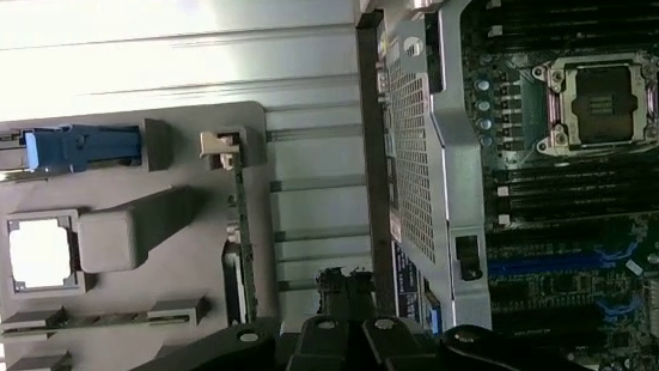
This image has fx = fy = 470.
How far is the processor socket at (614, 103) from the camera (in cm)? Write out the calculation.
Physical size ≈ 8.4 cm
Endpoints: (547, 108), (656, 101)
Apparent size = sqrt((656 - 547)^2 + (108 - 101)^2) = 109 px
Distance = focal length * physical size / apparent size = 470 * 8.4 / 109 = 36.2 cm
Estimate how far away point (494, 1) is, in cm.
33.2
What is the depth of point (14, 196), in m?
0.36
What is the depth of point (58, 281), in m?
0.35
